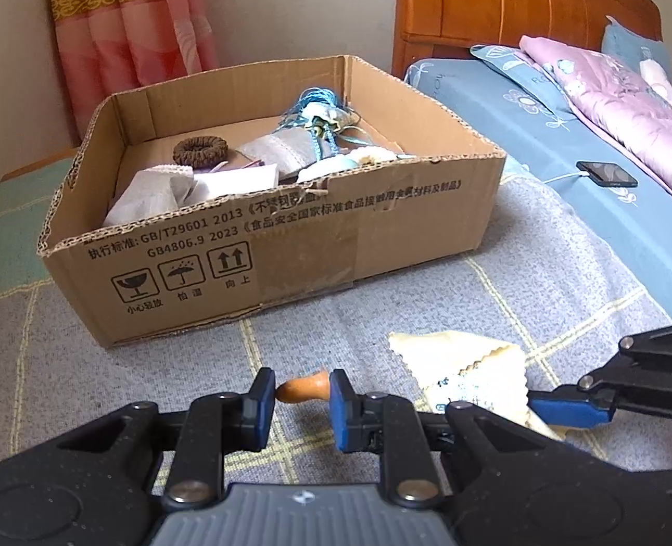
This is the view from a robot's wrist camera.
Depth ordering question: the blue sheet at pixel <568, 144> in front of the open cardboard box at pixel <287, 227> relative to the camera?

No.

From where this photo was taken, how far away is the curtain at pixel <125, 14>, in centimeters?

Approximately 53.3 cm.

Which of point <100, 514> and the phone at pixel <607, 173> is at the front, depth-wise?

Point <100, 514>.

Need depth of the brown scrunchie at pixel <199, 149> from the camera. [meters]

Approximately 0.302 m.

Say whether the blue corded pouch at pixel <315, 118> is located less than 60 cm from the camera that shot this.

Yes.

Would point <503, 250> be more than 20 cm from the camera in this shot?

Yes.

